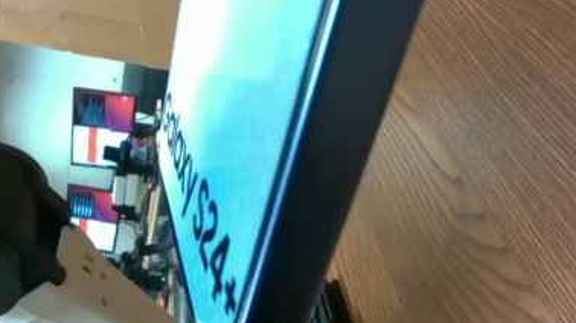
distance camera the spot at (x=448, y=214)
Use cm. 39.5
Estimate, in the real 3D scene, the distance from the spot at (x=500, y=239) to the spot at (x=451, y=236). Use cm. 4.6
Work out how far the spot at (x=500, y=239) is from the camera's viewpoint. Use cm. 34.5
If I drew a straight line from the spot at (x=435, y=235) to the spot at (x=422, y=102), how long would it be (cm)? 11.6
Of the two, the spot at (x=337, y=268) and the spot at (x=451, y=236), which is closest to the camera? spot at (x=451, y=236)
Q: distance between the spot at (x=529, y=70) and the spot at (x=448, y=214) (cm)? 11.3
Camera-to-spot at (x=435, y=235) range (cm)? 40.4
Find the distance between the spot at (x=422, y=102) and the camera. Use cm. 44.8
